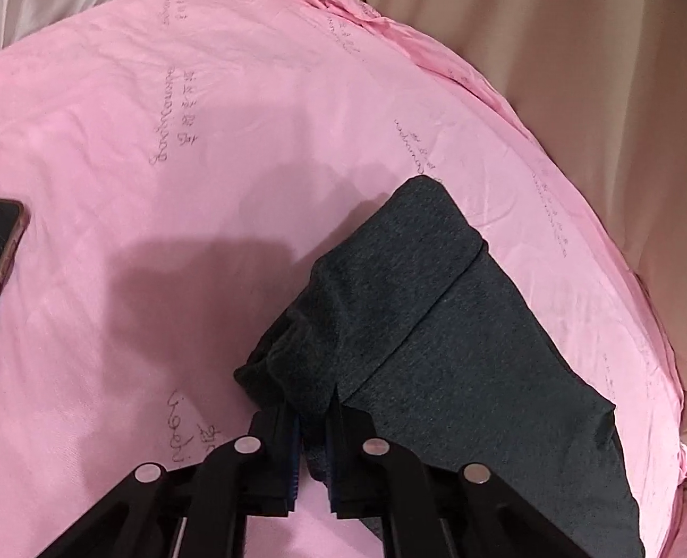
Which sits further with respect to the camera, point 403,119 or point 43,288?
point 403,119

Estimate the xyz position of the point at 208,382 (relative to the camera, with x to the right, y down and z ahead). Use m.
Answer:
(-0.058, 0.045, 0.129)

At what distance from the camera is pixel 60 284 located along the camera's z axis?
113mm

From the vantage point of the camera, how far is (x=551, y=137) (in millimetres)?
341

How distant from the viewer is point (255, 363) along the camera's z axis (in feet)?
0.435

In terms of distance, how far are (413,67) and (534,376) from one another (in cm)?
36.8

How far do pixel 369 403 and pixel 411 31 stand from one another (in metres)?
0.441

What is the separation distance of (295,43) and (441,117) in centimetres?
17.1

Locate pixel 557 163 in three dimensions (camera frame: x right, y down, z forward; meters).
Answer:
(0.294, -0.160, 0.361)

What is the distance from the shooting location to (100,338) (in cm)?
11.5

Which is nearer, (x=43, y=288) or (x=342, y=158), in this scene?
(x=43, y=288)

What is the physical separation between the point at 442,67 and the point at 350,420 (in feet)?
1.430

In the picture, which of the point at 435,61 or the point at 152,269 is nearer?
the point at 152,269

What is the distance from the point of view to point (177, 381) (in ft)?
0.405

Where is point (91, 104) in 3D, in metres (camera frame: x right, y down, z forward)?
(-0.173, -0.129, 0.157)

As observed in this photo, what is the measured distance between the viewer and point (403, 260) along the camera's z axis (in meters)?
0.143

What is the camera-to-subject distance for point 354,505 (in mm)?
62

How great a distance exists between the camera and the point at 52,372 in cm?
9.8

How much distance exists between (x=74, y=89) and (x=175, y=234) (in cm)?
17.2

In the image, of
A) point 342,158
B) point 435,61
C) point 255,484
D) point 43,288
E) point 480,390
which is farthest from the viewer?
point 435,61

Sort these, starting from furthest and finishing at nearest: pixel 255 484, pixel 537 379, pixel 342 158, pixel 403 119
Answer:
pixel 403 119
pixel 342 158
pixel 537 379
pixel 255 484

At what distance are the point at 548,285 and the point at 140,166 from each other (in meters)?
0.346

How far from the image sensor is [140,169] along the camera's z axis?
0.509 feet
